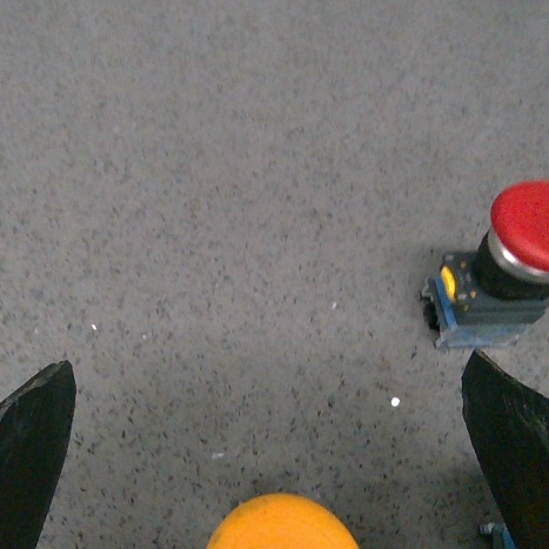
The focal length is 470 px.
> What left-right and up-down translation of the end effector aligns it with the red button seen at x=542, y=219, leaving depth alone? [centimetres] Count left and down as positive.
-9.9, -0.8
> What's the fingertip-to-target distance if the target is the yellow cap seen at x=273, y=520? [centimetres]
3.5
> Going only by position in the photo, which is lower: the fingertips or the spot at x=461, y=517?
the spot at x=461, y=517
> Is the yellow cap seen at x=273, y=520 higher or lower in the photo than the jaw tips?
lower
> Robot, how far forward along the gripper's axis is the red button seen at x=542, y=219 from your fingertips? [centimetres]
6.4
